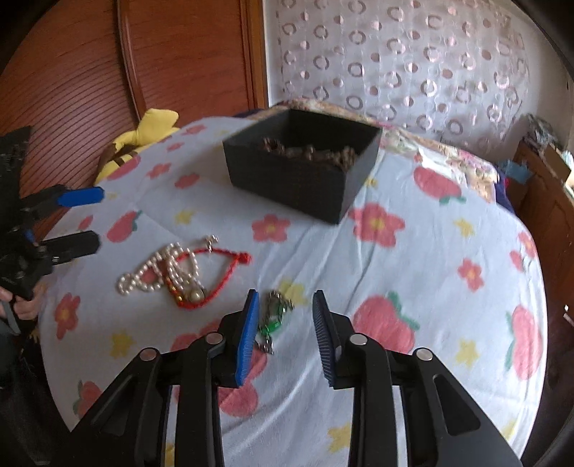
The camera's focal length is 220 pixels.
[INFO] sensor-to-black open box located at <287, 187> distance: 192 millimetres
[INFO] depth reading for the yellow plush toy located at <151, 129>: 539 millimetres
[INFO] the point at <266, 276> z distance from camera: 163 millimetres
